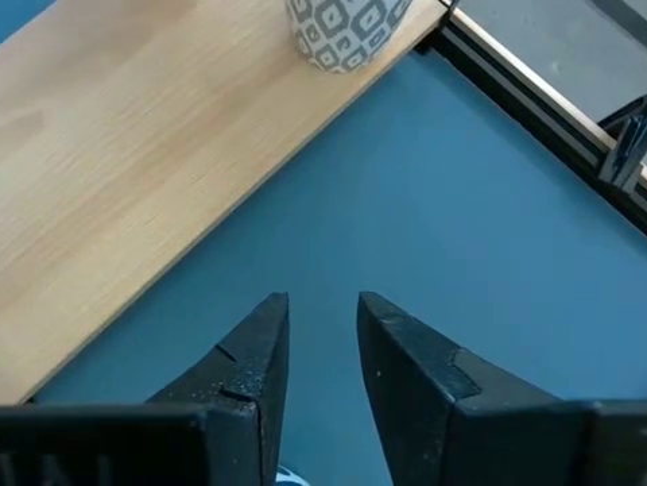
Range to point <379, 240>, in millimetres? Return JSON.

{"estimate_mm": 325}

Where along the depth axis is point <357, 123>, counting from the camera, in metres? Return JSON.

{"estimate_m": 0.344}

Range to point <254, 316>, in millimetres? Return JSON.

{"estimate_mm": 88}

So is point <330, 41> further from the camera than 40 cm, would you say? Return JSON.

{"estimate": false}

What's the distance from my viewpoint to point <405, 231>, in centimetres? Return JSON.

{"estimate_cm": 32.7}

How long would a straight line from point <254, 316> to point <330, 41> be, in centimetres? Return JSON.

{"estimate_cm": 22.0}

